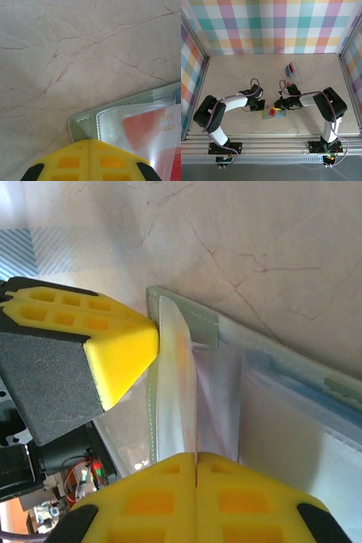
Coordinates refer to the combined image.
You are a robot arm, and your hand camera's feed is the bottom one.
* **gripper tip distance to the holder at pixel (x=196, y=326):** 5.0 centimetres
